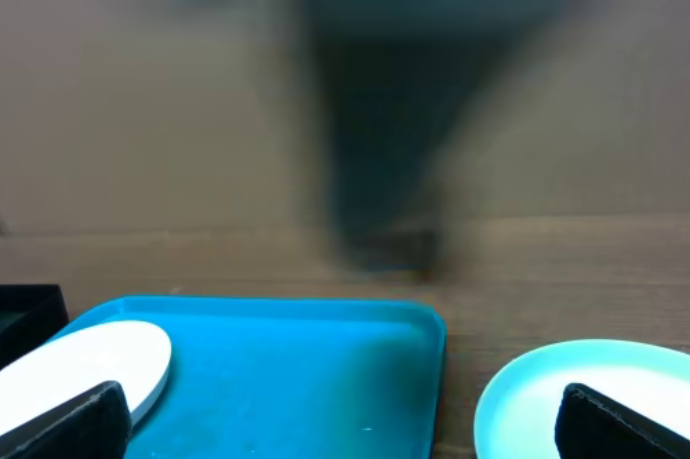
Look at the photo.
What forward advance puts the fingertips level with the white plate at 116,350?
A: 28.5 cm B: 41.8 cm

A

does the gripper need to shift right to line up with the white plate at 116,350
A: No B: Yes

A

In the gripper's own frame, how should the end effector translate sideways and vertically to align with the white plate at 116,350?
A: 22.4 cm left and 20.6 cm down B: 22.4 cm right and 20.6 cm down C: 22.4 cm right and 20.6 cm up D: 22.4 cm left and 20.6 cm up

A

